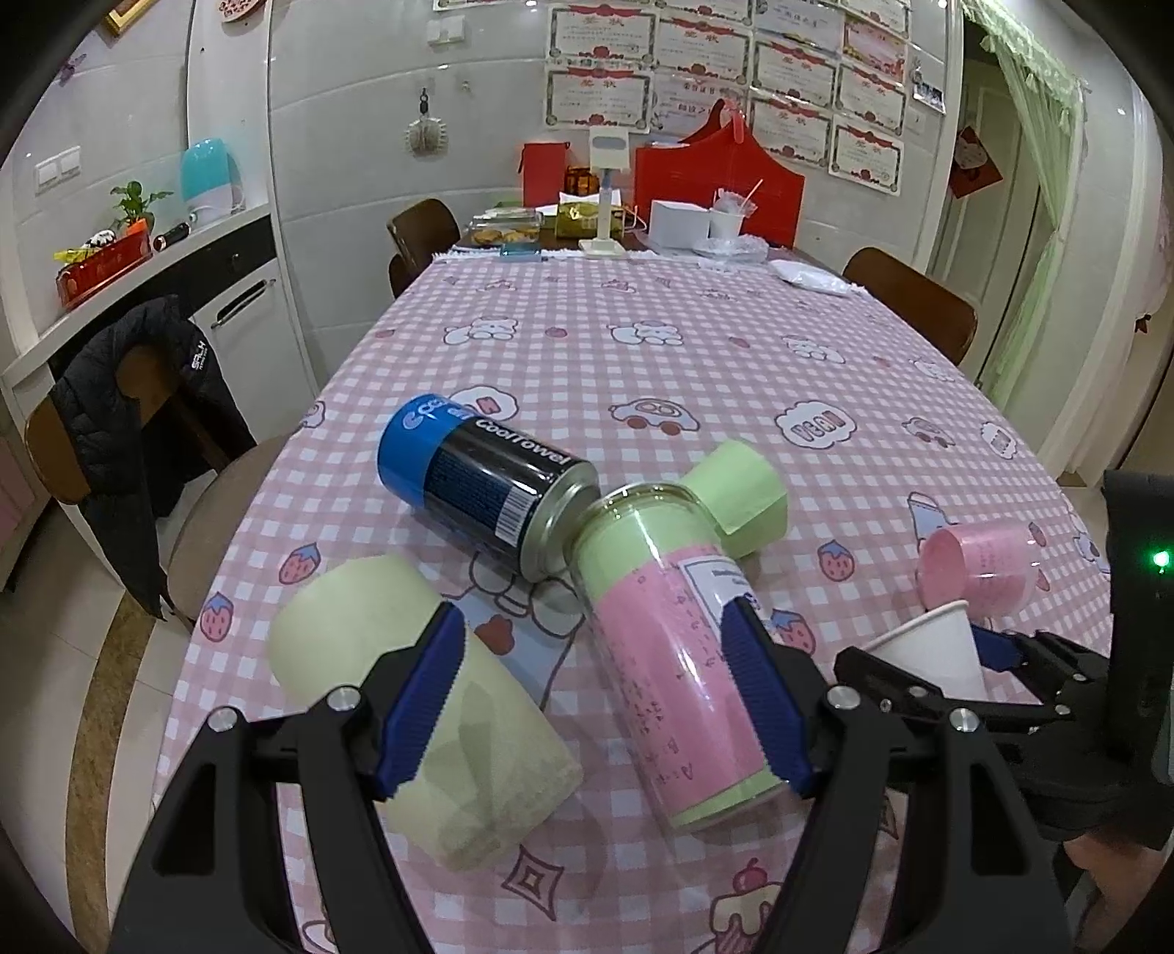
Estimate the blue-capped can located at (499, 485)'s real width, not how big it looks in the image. 5.6 centimetres
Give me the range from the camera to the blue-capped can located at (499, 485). 19.9 centimetres
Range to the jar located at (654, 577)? 16.2 centimetres
